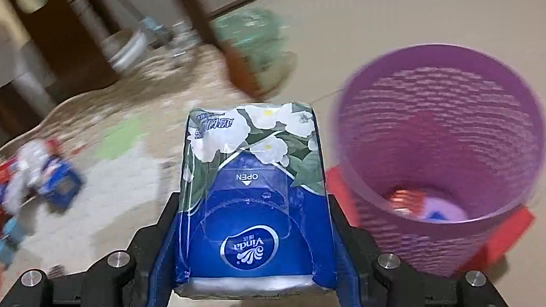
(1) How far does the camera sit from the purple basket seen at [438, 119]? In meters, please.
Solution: 0.336 meters.
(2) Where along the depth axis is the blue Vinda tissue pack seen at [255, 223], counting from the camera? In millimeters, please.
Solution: 90 millimeters.
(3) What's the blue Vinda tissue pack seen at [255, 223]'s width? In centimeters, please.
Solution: 4.8 centimeters.
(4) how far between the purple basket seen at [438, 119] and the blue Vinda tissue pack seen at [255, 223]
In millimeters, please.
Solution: 342 millimeters.
